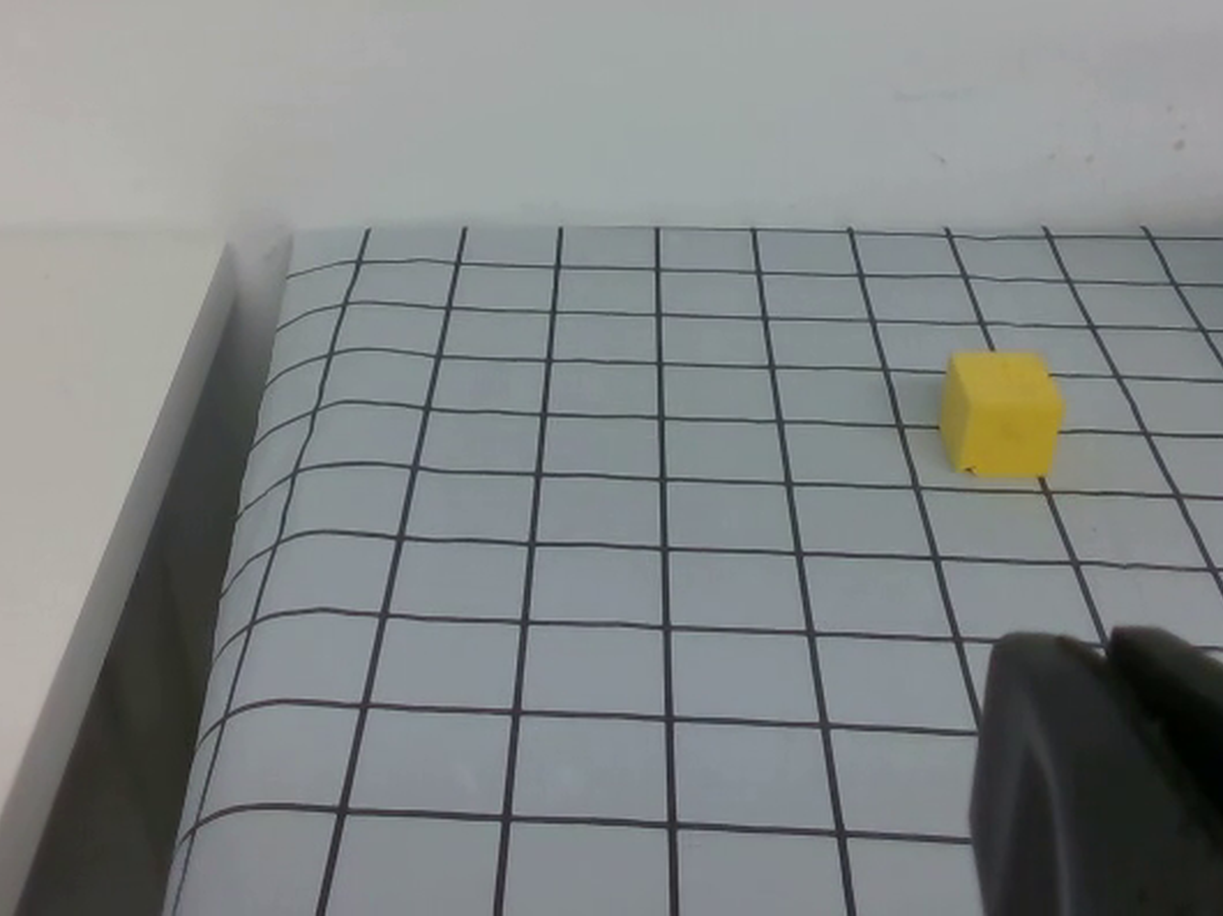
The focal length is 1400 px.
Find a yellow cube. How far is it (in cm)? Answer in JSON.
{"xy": [1002, 402], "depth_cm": 49.8}
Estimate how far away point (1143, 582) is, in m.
0.47
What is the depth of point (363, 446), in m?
0.53
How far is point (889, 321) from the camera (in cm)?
60.4
